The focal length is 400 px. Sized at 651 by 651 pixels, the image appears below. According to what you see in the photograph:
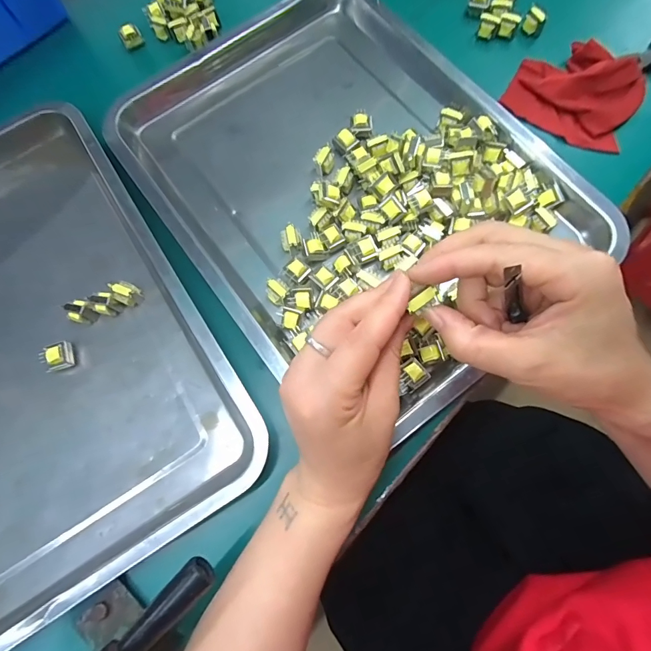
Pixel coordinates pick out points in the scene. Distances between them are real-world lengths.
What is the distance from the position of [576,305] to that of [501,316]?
0.049 metres

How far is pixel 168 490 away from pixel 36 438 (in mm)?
114

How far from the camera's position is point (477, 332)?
0.200m

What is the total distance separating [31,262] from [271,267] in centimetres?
21.6

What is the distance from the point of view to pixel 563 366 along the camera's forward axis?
0.190 m

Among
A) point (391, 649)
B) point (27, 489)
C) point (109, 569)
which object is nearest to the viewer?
point (109, 569)

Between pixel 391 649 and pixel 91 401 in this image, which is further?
pixel 391 649

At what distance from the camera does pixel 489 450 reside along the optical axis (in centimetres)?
48.6

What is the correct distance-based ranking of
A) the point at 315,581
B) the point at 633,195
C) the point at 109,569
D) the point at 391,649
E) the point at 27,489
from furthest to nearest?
the point at 391,649 > the point at 633,195 > the point at 27,489 > the point at 109,569 > the point at 315,581

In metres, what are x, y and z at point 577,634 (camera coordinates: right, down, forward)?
(0.136, 0.166, 0.213)

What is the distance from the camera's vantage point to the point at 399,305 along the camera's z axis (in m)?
0.206

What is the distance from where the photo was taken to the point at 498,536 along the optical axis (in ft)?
1.517

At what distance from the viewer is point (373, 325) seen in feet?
0.663

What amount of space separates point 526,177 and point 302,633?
0.363 meters

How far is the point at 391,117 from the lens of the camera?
1.214 ft

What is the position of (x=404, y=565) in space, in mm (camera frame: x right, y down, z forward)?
(94, 286, 472)

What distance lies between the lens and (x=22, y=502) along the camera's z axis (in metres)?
0.293

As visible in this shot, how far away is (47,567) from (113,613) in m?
0.057

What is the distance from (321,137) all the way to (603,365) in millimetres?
301

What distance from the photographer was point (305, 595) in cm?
22.1

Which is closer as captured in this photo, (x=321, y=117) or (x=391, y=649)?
(x=321, y=117)

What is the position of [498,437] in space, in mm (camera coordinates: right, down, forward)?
(211, 137, 482)

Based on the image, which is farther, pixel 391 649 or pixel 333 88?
pixel 391 649
